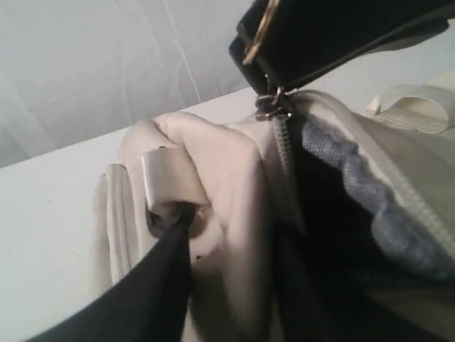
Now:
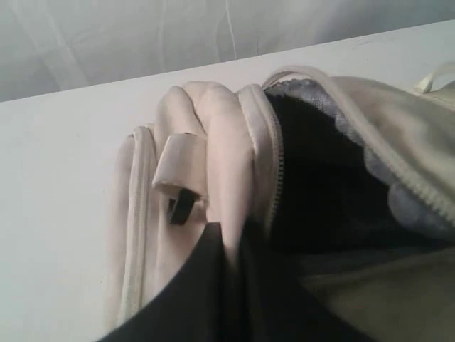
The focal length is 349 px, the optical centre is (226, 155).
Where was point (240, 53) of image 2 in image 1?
[204, 96]
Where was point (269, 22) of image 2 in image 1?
[226, 65]
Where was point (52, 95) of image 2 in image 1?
[21, 164]
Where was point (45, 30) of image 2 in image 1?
[7, 103]
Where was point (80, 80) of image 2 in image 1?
[49, 145]
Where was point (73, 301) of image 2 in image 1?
out of view
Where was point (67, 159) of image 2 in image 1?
[41, 230]
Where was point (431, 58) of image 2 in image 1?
[380, 78]
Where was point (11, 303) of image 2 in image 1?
out of view
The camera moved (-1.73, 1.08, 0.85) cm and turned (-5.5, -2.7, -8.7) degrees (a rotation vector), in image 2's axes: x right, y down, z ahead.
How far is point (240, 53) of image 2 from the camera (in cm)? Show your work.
In image 1: (204, 96)
Lens distortion: small
With the camera's turn undone = (204, 96) rotated by (5.5, 2.7, 8.7) degrees = (232, 60)
Disparity in x = 232 - 240 = -8 px, too small to triangulate
Estimated depth ~ 72.5 cm
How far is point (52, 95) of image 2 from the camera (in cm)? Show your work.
In image 1: (21, 164)
Lens distortion: small
With the camera's turn undone = (21, 164) rotated by (5.5, 2.7, 8.7) degrees = (45, 101)
Disparity in x = 45 - 52 = -7 px, too small to triangulate
Estimated depth ~ 67.4 cm
